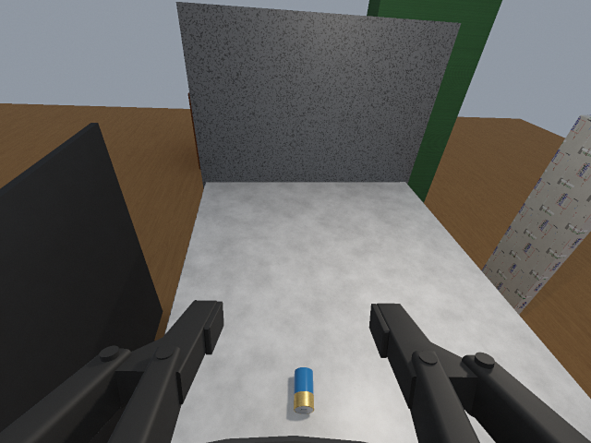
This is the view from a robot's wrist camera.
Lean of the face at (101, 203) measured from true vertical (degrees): 0 degrees
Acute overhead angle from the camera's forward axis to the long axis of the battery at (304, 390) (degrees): 2 degrees
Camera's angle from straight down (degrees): 54 degrees
